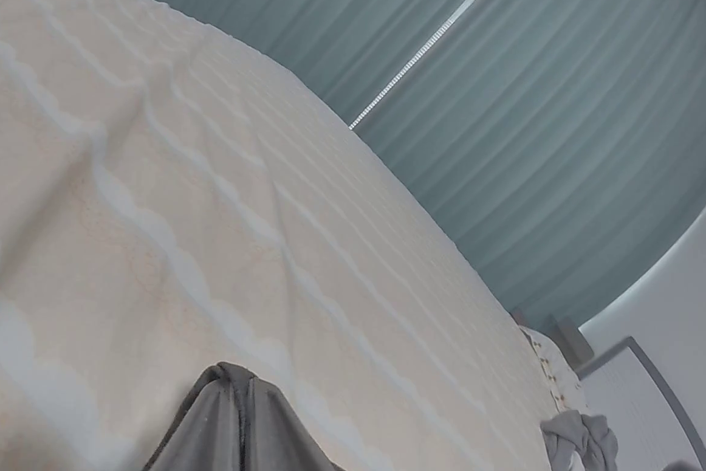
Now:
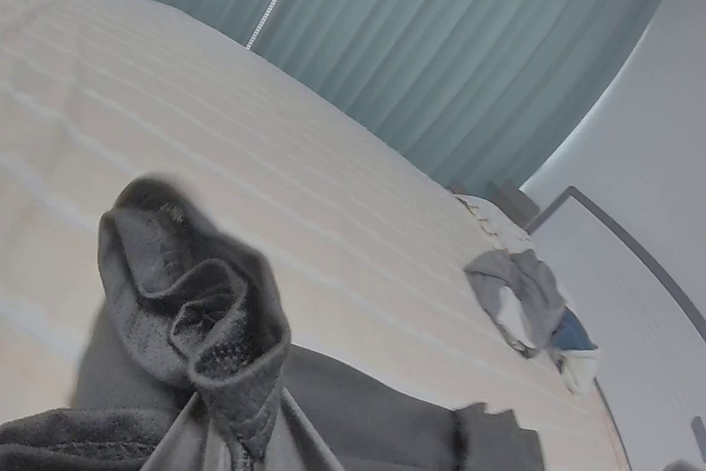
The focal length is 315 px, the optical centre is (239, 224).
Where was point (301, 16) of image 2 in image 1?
[409, 110]
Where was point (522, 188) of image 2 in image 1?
[581, 329]
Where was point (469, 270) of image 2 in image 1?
[546, 429]
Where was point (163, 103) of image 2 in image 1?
[338, 215]
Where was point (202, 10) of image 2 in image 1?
[312, 79]
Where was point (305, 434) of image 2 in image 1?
on the gripper
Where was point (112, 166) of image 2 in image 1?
[334, 328]
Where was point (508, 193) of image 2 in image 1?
[565, 330]
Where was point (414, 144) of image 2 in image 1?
[488, 263]
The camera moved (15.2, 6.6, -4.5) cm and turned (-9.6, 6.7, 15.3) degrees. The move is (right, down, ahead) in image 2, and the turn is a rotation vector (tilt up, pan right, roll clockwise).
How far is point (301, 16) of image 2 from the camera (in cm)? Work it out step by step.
In image 1: (409, 110)
Lens distortion: too large to triangulate
Depth ≈ 131.6 cm
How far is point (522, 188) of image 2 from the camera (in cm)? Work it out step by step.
In image 1: (581, 329)
Lens distortion: too large to triangulate
Depth ≈ 141.0 cm
